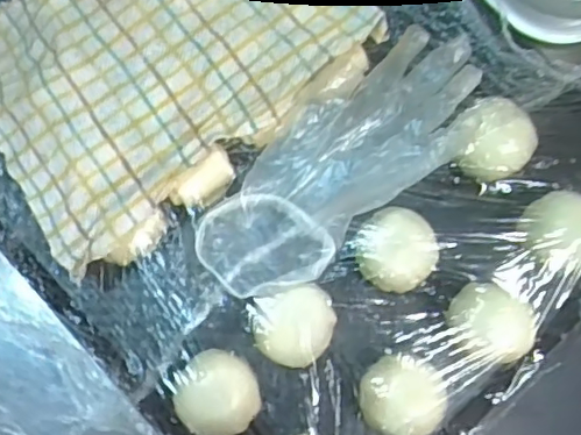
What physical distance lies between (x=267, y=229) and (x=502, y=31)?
210 mm

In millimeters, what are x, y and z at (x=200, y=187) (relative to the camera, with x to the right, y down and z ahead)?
(-55, -18, 427)

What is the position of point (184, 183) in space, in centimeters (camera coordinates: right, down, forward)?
(-6.5, -2.1, 42.2)

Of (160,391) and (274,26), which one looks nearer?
(160,391)

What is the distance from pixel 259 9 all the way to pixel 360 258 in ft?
0.571

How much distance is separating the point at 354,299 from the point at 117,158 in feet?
0.558

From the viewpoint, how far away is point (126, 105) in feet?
1.431

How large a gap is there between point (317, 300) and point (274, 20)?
18.2 centimetres

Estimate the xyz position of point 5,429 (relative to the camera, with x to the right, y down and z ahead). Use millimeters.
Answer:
(-180, 134, 435)

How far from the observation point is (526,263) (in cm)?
40.7

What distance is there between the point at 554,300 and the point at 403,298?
0.088 metres

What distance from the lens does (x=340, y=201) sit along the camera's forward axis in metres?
0.409

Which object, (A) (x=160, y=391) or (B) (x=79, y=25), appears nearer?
(A) (x=160, y=391)

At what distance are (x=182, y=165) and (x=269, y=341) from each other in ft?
0.388

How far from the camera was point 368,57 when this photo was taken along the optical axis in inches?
17.78

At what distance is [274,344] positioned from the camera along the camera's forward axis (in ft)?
1.306

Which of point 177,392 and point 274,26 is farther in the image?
point 274,26

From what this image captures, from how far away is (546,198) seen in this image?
0.431m

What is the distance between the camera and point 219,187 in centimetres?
43.1

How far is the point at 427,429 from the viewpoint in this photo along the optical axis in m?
0.406

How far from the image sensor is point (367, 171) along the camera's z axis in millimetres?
412
